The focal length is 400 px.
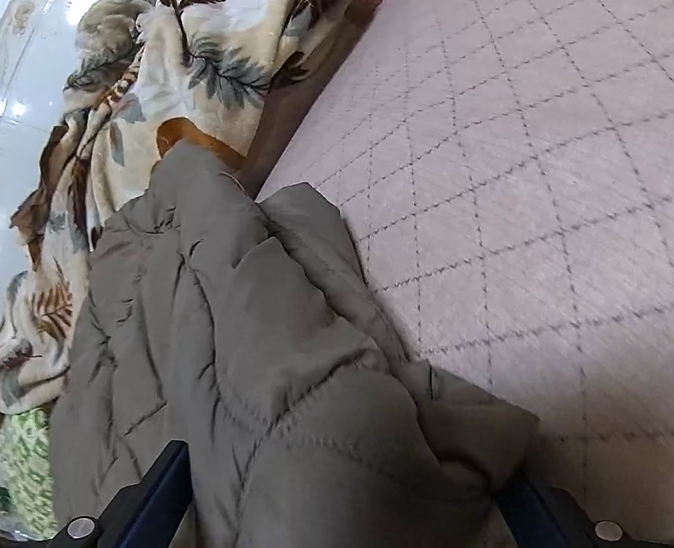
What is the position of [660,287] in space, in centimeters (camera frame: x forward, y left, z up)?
(8.4, -9.0, 0.0)

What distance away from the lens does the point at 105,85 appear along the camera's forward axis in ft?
1.627

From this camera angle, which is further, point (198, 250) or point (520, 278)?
point (198, 250)

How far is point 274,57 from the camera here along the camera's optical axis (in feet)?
1.199

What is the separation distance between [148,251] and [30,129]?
2.170ft

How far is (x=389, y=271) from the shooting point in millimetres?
191

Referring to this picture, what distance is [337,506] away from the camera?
2.79 inches

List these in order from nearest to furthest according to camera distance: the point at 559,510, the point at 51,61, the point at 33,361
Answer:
the point at 559,510, the point at 33,361, the point at 51,61

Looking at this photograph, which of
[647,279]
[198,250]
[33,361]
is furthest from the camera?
[33,361]

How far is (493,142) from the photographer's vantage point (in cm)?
16.1

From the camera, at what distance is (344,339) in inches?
3.96

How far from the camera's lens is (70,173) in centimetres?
47.7

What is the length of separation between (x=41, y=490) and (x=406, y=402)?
78.9cm

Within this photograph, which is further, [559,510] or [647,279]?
[647,279]

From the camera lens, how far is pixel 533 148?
0.462 feet

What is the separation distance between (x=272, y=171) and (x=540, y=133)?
1.099ft

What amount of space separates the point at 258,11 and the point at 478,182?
1.154 feet

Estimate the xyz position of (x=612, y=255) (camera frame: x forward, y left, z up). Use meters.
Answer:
(0.101, -0.084, 0.009)

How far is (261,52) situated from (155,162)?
176 millimetres

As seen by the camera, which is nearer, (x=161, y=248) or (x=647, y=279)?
(x=647, y=279)

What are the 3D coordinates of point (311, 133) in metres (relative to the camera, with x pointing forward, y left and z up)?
(0.370, 0.024, 0.137)

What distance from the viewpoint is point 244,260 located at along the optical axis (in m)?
0.127

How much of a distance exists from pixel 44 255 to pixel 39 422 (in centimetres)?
27.0
